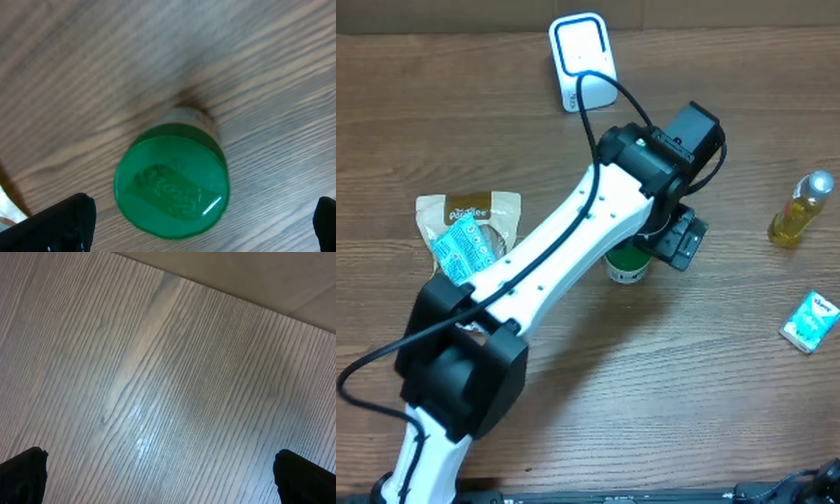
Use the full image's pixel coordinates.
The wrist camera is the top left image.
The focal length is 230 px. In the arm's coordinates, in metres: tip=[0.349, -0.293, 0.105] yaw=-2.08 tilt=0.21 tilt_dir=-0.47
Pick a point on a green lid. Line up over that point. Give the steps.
Green lid: at (171, 180)
Going straight down, the gripper lands at: (201, 178)
Offset right in the picture ~ -0.015 m
Offset up in the picture ~ -0.002 m
Picture right, in the arm's axes = (cos(yaw), sin(yaw)) = (cos(-2.08), sin(-2.08)) = (-0.487, -0.873)
Picture up, in the arm's axes = (-sin(yaw), cos(yaw)) = (0.873, -0.487)
Move = offset right * picture right + offset up * picture up = -0.015 * (-0.487, -0.873) + (-0.002) * (0.873, -0.487) = (0.006, 0.014) m
New position = tip + move = (0.349, -0.293) + (0.006, 0.014) = (0.355, -0.279) m
Distance to move = sqrt(0.006**2 + 0.014**2) = 0.015 m
Lined up before moving (within 0.02 m)? 0.015 < 0.02, so yes
